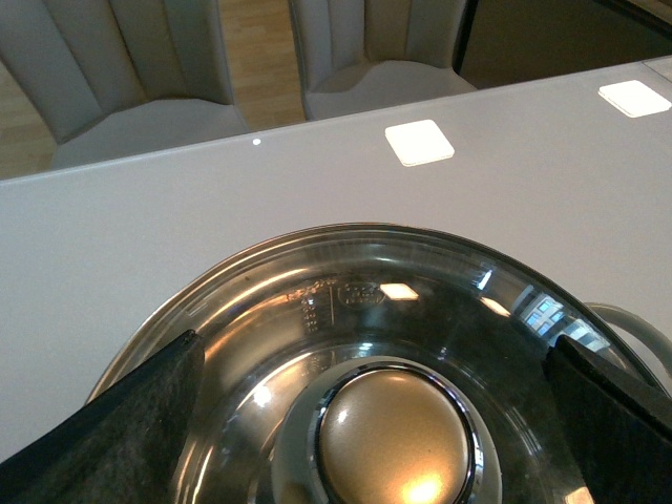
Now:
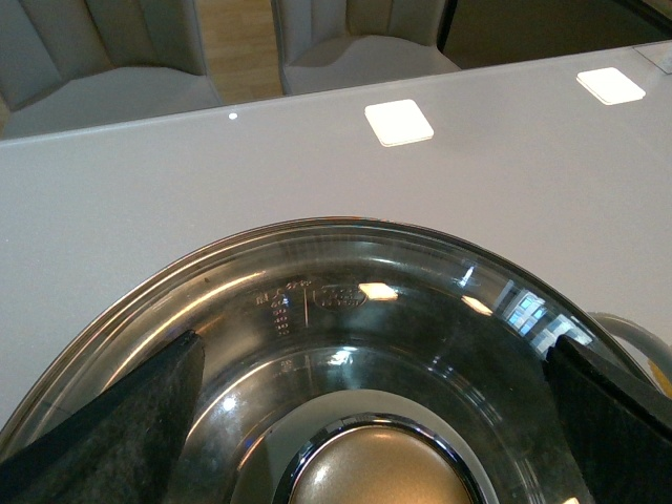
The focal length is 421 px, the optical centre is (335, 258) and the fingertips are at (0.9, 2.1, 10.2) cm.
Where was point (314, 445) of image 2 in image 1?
[336, 389]
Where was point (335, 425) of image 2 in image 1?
[353, 372]
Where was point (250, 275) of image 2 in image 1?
[277, 277]
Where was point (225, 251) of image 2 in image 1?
[253, 257]
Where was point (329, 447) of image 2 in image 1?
[349, 388]
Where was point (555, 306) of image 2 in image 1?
[562, 302]
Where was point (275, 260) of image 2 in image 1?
[300, 264]
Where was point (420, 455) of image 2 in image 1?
[431, 398]
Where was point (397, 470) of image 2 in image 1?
[411, 414]
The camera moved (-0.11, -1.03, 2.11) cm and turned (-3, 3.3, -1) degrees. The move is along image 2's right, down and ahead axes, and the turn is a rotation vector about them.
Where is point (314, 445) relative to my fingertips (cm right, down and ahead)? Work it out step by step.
In image 1: (336, 389)
Lens distortion: small
Without the rotation = (336, 389) rotated by (3, -3.3, 1) degrees = (310, 365)
Shift in y = 365 - 445 = -80 px
Pixels from centre = 365 - 258 = 107 px
Depth = (focal length × move down - pixels from centre × move ahead) / shift = (421 × (-1.03) - 107 × 2.11) / (-80) = (-433.63 - 225.77) / (-80) = -659.4 / (-80) = 8.2 cm
Right of the camera = (x - centre x) × depth / focal length = (314 - 335) × 8.2 / 421 = -0.4 cm
Down from the camera = (y - centre y) × depth / focal length = (445 - 258) × 8.2 / 421 = 3.6 cm
Offset = (right, down, depth) - fingertips = (-0.4, 3.6, 8.2) - (0.9, 2.1, 10.2) = (-1.3, 1.5, -2.0) cm
Between the fingers? yes
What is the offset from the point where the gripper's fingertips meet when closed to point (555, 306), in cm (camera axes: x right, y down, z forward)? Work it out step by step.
In image 1: (562, 302)
Lens distortion: small
Without the rotation = (562, 302) rotated by (3, -3.3, 1) degrees = (530, 282)
Shift in x = 530 - 555 = -25 px
Pixels from centre = 530 - 335 = 195 px
Depth = (focal length × move right - pixels from centre × move ahead) / shift = (421 × (-0.11) - 195 × 2.11) / (-25) = (-46.31 - 411.45) / (-25) = -457.76 / (-25) = 18.3 cm
Right of the camera = (x - centre x) × depth / focal length = (555 - 335) × 18.3 / 421 = 9.6 cm
Down from the camera = (y - centre y) × depth / focal length = (306 - 258) × 18.3 / 421 = 2.1 cm
Offset = (right, down, depth) - fingertips = (9.6, 2.1, 18.3) - (0.9, 2.1, 10.2) = (8.7, 0.0, 8.1) cm
Between the fingers? no
